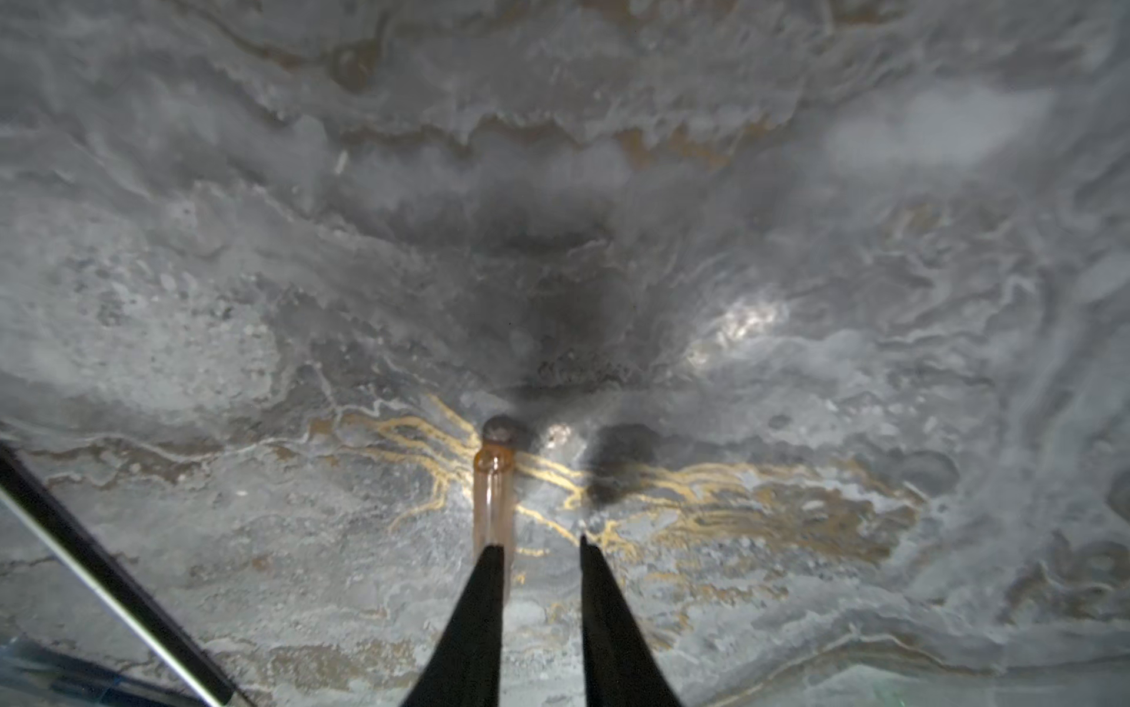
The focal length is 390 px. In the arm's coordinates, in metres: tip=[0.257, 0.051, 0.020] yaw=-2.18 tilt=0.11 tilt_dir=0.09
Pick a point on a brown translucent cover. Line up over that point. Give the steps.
Brown translucent cover: pixel (493, 488)
Going straight down, the gripper lands at: (553, 523)
Error right in the image ≈ -0.016 m
Error up in the image ≈ 0.012 m
Image right, in the arm's axes = (cos(yaw), sin(yaw)) = (cos(-2.18), sin(-2.18)) = (-0.572, -0.820)
Image up, in the arm's axes = (-sin(yaw), cos(yaw)) = (0.820, -0.572)
Move = error right × image right + error up × image up = -0.016 × (-0.572, -0.820) + 0.012 × (0.820, -0.572) = (0.019, 0.006) m
Goal = tip + move = (0.257, 0.051) + (0.019, 0.006) = (0.276, 0.057) m
Length of the move = √(0.019² + 0.006²) = 0.01992 m
Lined up to begin with (within 0.02 m)? 0.01992 < 0.02, so yes
